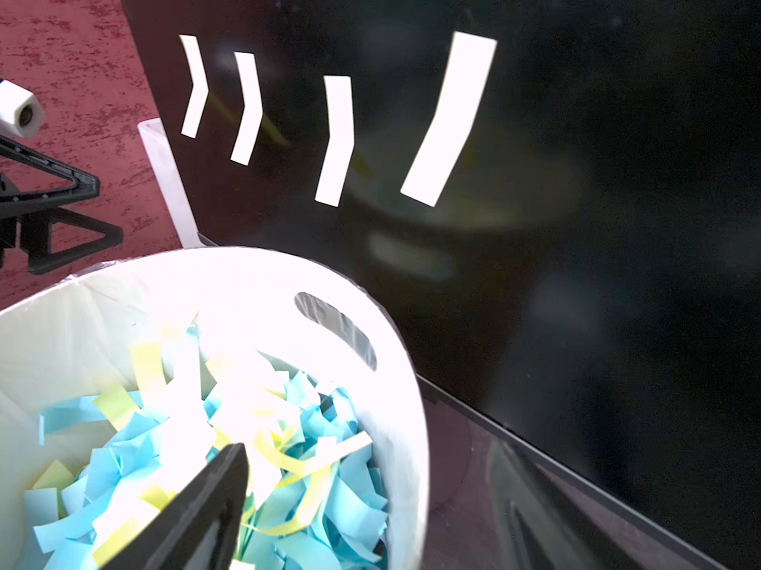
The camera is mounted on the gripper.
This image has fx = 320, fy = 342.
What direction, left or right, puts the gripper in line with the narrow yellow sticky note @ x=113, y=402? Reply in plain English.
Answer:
With respect to the fingers, the narrow yellow sticky note @ x=113, y=402 is located on the left.
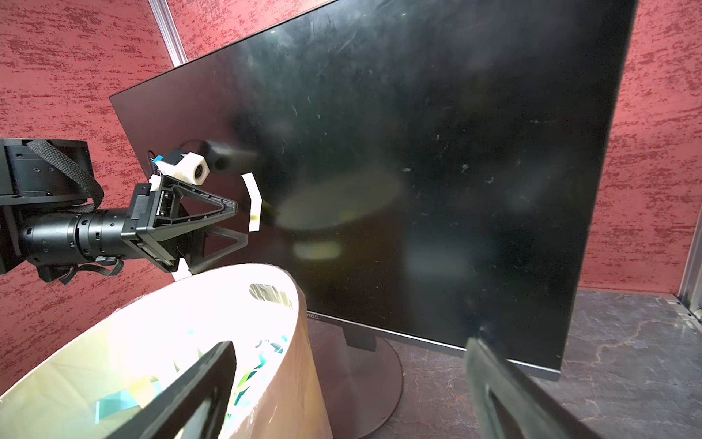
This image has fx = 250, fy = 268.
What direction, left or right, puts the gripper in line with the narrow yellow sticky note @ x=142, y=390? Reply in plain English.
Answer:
With respect to the fingers, the narrow yellow sticky note @ x=142, y=390 is located on the left.
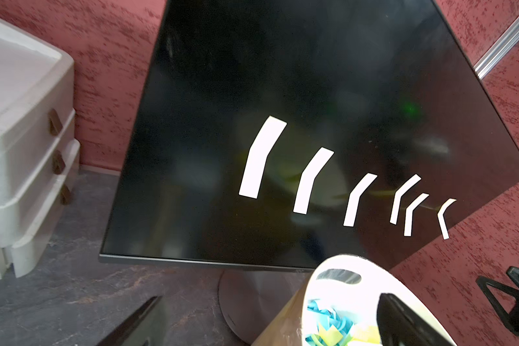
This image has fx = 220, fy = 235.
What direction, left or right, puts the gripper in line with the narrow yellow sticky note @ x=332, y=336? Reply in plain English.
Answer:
With respect to the fingers, the narrow yellow sticky note @ x=332, y=336 is located on the right.
